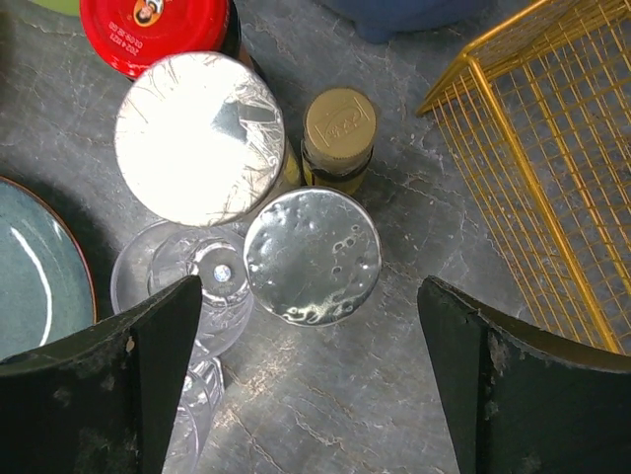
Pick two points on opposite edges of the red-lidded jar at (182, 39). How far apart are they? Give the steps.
True size ≈ 6.8 cm
Edges: (89, 39), (241, 39)
Apparent size = 241 − 89 = 152 px
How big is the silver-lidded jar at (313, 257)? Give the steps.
True size ≈ 5.5 cm
Edges: (296, 189), (330, 323)
Apparent size = √((330 − 296)² + (323 − 189)²) = 138 px
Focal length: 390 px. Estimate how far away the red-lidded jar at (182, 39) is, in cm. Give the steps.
Distance = focal length × true size ÷ apparent size = 390 × 6.8 ÷ 152 = 17.4 cm
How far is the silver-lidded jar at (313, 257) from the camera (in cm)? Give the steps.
Distance = focal length × true size ÷ apparent size = 390 × 5.5 ÷ 138 = 15.5 cm
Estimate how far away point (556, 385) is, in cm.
6.6
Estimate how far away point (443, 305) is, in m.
0.121
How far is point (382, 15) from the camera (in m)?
0.243
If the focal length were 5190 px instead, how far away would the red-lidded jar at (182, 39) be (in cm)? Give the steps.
Distance = focal length × true size ÷ apparent size = 5190 × 6.8 ÷ 152 = 232.2 cm
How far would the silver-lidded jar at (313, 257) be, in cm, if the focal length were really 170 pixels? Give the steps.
Distance = focal length × true size ÷ apparent size = 170 × 5.5 ÷ 138 = 6.8 cm
